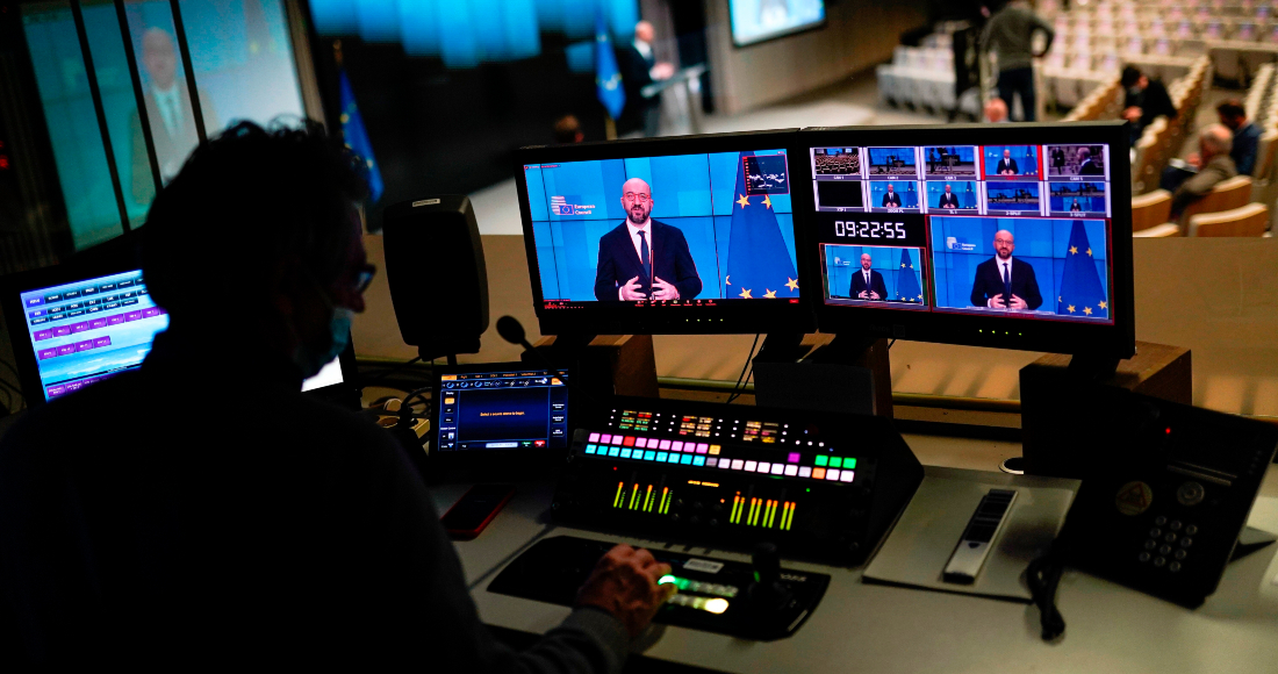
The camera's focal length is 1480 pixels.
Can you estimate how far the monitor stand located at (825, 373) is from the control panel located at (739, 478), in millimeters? 237 mm
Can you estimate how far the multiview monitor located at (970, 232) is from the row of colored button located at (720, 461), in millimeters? 467 mm
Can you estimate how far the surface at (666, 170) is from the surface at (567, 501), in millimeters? 507 mm
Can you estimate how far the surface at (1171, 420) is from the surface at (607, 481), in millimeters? 770 mm
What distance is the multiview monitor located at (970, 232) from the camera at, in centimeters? Maybe 203.7 cm.
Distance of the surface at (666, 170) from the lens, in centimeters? I'd estimate 218.5 cm.
